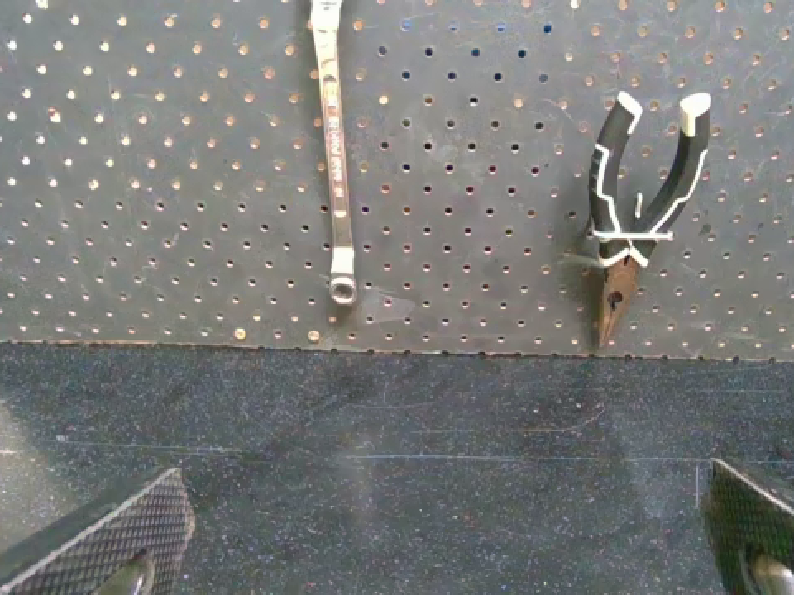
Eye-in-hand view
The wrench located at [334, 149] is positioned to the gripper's left.
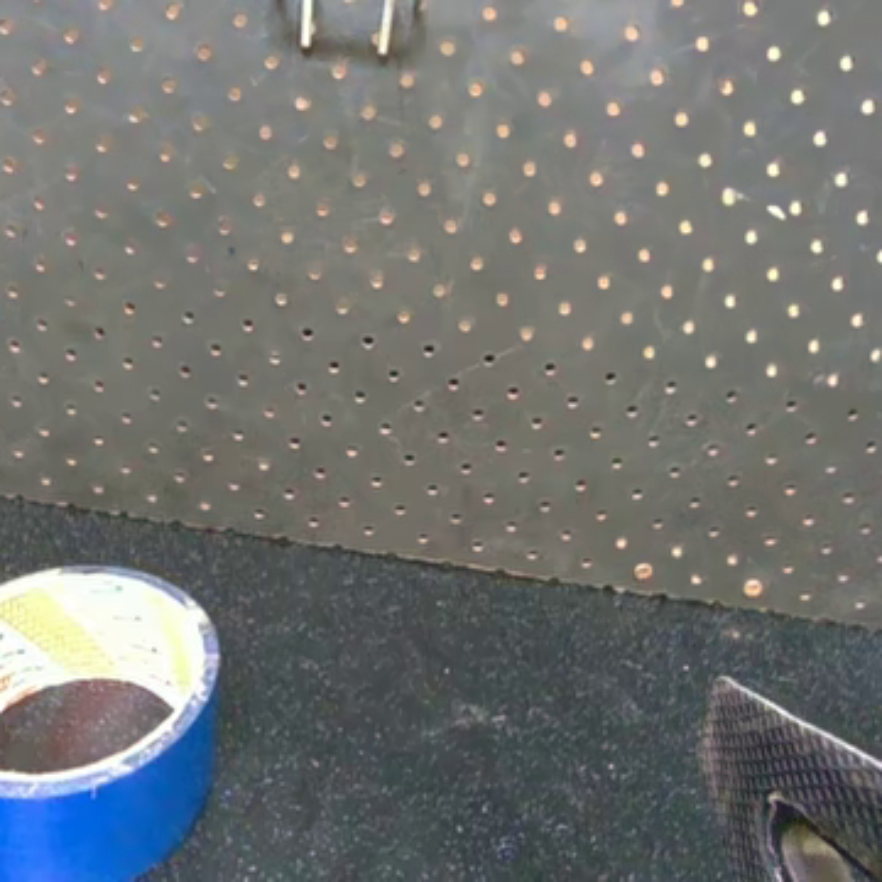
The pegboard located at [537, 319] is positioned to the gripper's right.
